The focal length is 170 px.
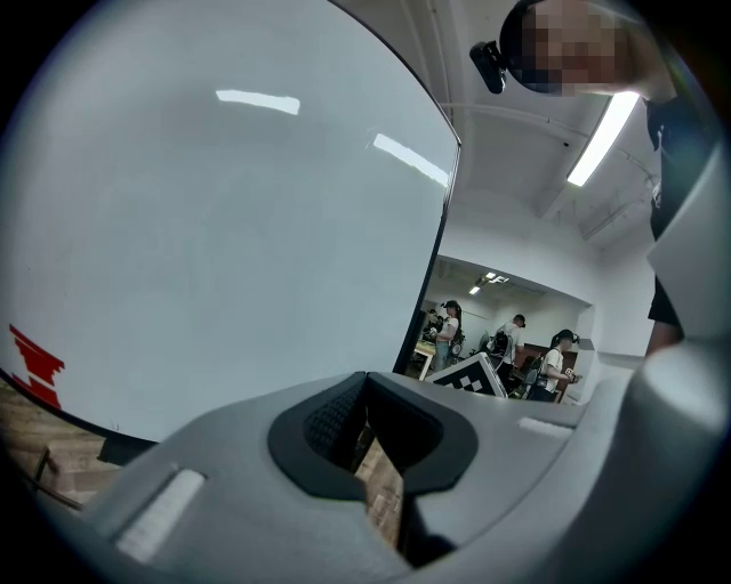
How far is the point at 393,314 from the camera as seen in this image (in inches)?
13.62

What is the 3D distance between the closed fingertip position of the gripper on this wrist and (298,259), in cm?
15.9

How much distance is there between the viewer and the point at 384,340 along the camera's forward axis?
342 mm

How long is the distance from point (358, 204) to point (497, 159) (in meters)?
2.899

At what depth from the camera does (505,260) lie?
6.945 ft

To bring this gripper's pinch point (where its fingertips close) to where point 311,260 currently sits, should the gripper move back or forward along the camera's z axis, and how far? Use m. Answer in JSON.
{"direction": "forward", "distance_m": 0.106}

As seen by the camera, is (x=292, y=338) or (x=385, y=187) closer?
(x=292, y=338)

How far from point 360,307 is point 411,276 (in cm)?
14.5

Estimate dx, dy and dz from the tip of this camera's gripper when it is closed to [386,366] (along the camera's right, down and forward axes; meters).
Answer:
(0.043, 0.122, 0.256)

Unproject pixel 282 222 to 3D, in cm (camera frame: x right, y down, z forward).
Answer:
(-9.5, -7.8, 18.4)

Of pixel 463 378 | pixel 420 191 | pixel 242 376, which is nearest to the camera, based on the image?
pixel 463 378

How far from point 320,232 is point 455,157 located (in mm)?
516

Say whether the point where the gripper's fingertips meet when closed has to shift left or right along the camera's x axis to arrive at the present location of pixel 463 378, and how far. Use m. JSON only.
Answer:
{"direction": "right", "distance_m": 0.091}

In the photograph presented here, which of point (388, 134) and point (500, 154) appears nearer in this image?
point (388, 134)

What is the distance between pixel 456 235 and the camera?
8.106ft

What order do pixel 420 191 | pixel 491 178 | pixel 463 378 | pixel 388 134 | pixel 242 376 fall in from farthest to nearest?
pixel 491 178, pixel 420 191, pixel 388 134, pixel 242 376, pixel 463 378

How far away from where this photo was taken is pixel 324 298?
239 millimetres

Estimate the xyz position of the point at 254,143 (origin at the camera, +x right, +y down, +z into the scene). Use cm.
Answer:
(-12.4, -16.6, 14.0)

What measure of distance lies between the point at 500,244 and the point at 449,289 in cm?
203.7

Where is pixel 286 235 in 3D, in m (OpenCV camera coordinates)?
(-0.092, -0.064, 0.190)

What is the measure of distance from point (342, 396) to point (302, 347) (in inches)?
6.63

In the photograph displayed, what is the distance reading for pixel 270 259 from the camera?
18.3cm

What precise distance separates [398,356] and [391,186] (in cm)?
36.3

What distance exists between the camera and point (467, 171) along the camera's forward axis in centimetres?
215.4

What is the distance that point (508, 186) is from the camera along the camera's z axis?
6.488 feet

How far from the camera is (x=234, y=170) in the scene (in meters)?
0.137

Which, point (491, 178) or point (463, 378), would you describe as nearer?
point (463, 378)
